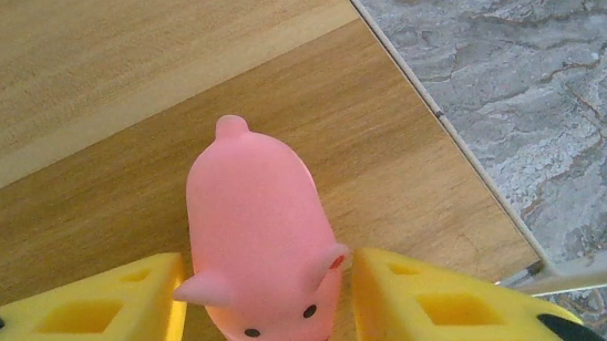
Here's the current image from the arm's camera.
Could you tell me the side and height adjustment to line the gripper up with the pink toy, in millimeters? No need to be exact. 1 mm left, then 18 mm up
